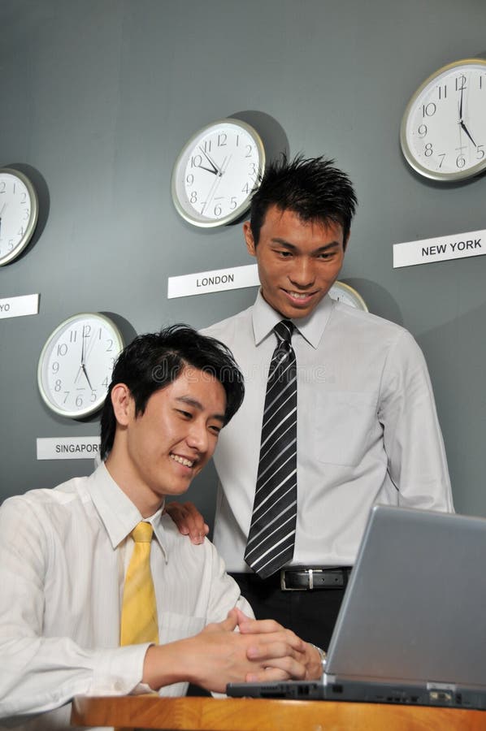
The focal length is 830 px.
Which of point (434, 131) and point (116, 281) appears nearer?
point (434, 131)

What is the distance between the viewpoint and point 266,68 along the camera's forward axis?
10.1 ft

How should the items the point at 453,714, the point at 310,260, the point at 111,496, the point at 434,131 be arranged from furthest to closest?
the point at 434,131, the point at 310,260, the point at 111,496, the point at 453,714

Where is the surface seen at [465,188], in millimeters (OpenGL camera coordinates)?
(689, 548, -2559)

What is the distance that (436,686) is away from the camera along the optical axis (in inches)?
40.5

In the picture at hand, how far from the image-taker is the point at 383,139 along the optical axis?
2.76 meters

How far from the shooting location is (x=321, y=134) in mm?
2898

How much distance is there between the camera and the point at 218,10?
328cm

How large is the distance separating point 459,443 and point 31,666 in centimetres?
158

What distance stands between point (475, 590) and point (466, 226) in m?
1.72

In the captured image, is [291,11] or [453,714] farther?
[291,11]

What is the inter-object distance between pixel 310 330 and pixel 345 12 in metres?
1.31

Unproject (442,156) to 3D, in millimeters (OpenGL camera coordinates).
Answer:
(623, 653, -2574)

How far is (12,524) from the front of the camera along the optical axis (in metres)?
1.46

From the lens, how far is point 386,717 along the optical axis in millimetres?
896

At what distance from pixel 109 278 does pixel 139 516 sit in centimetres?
190

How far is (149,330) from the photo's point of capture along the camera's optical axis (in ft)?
10.6

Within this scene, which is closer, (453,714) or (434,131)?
(453,714)

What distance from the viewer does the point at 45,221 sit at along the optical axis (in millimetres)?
3637

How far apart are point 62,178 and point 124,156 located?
1.15 ft

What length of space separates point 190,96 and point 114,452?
2.01m

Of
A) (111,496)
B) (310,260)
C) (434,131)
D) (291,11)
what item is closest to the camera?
(111,496)

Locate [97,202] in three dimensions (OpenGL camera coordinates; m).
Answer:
(-0.61, 0.69, -3.49)
